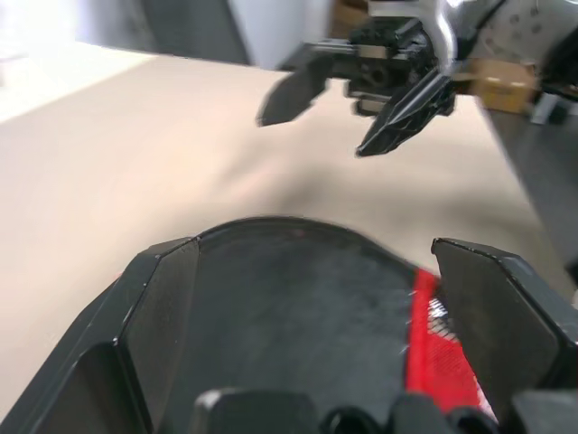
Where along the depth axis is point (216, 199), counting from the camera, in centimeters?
about 33.8 cm
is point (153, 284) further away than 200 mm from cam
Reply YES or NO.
NO
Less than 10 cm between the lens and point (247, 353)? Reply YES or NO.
NO
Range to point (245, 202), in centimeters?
about 33.5 cm
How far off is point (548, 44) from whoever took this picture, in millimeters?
about 247 mm
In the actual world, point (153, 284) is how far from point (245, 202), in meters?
about 0.268 m
